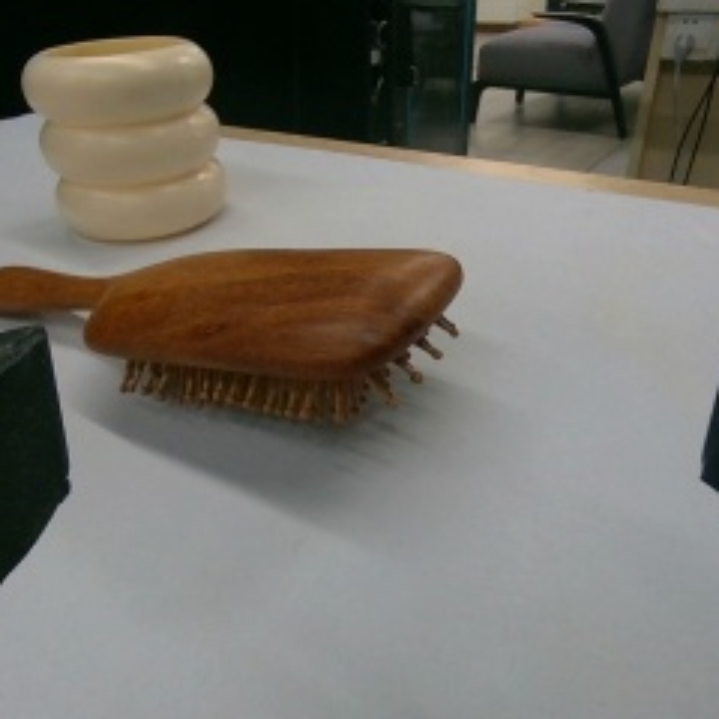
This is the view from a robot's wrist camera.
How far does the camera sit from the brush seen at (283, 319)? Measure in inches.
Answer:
Approximately 7.5 in
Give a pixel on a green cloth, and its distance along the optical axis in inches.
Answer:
Can't see any green cloth
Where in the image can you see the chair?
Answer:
(555, 49)
